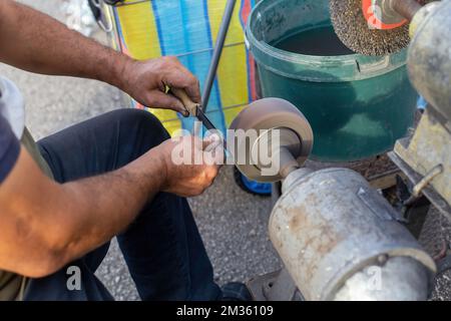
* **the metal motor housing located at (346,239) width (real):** 16 cm
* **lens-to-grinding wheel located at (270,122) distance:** 122 cm
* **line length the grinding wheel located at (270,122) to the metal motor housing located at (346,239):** 30 cm
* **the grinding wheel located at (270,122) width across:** 13 cm
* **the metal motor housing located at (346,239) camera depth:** 98 cm
